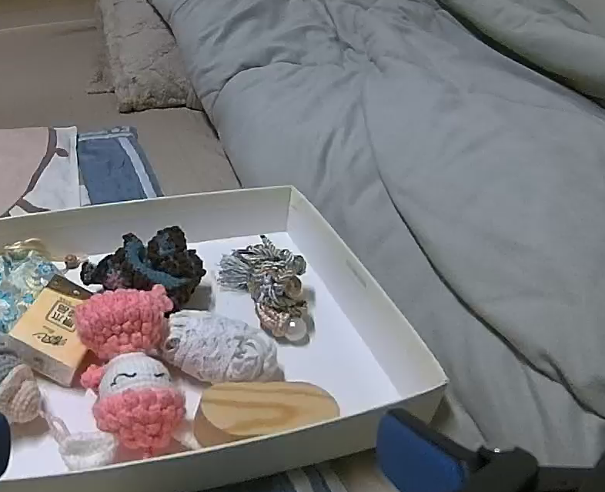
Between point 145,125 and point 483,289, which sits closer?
point 483,289

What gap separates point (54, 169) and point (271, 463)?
0.432m

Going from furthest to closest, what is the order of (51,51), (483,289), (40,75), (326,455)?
(51,51), (40,75), (483,289), (326,455)

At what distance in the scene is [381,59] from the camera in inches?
25.21

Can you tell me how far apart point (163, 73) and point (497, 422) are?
2.362 ft

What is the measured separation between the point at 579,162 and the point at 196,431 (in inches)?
14.11

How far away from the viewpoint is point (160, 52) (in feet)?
2.793

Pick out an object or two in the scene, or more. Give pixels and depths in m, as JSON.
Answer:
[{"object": "wooden disc", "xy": [267, 409], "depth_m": 0.334}, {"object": "white shallow box", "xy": [363, 282], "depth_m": 0.446}, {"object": "pink crochet octopus", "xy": [136, 387], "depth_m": 0.311}, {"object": "rumpled grey duvet", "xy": [493, 122], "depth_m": 0.480}, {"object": "tassel charm", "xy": [271, 282], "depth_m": 0.436}, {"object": "yellow card box", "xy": [51, 331], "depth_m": 0.359}]

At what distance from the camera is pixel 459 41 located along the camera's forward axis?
2.335 feet

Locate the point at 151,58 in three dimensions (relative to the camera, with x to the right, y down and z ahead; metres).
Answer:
(-0.229, -0.297, 0.848)

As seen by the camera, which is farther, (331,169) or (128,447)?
(331,169)

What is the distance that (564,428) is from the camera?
11.56 inches

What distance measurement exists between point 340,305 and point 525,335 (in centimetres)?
18.0

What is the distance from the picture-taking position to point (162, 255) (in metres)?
0.424

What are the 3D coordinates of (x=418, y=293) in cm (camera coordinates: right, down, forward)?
(8.8, 3.5, 42.8)

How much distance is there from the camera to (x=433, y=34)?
72.6 centimetres

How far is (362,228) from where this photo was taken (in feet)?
1.618

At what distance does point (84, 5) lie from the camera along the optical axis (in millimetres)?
1274
